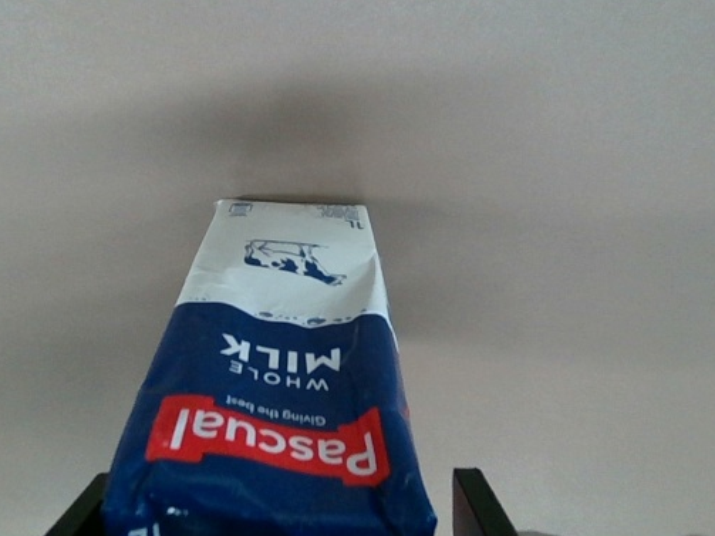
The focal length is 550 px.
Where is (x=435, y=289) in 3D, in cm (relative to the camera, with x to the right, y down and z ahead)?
(4.2, 1.2, 29.9)

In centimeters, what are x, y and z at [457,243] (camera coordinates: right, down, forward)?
(5.1, -1.2, 28.7)

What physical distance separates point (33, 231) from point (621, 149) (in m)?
0.305

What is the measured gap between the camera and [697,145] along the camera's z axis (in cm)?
26.2

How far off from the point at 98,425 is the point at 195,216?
169mm

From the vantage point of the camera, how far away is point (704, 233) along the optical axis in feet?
0.919

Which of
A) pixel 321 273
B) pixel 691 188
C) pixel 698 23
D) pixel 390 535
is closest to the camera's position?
pixel 390 535

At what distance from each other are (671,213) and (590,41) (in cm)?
9.4

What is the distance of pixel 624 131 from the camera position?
260 mm

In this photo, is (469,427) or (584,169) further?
(469,427)

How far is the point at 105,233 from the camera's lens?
0.291 m

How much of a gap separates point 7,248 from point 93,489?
22.3 centimetres

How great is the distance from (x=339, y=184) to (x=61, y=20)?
0.488 feet

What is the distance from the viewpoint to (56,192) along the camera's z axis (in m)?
0.282

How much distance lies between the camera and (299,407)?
0.451 ft

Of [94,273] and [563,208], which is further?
[94,273]

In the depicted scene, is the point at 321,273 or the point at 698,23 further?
the point at 698,23

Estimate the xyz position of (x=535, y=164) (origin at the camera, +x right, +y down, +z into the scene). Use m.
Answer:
(0.085, -0.049, 0.268)

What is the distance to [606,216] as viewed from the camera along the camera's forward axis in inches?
10.96

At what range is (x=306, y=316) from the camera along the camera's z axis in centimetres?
17.8

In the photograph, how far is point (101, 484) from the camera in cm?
13.6

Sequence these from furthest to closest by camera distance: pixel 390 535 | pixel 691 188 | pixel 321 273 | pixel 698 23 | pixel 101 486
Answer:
1. pixel 691 188
2. pixel 698 23
3. pixel 321 273
4. pixel 101 486
5. pixel 390 535

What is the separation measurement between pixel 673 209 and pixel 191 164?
0.239 m
